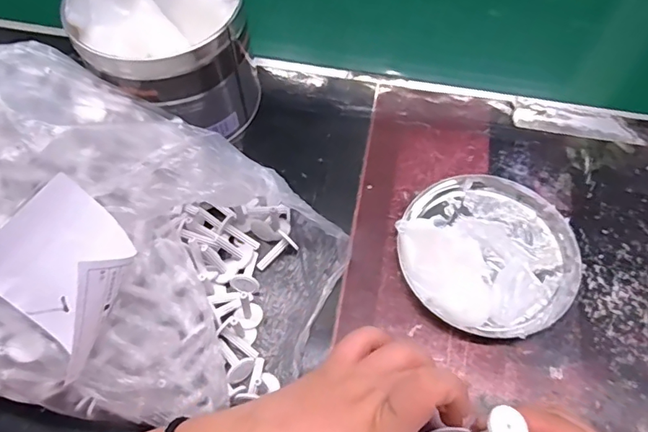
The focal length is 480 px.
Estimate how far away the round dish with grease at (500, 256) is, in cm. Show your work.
Edge pixels: (398, 256), (581, 257)
Actual size: about 13.4 cm
Size in the image = sqrt((581 - 398)^2 + (257 - 256)^2) = 183 px
Distance from the camera = focal length * actual size / size in the image = 480 * 13.4 / 183 = 35.1 cm
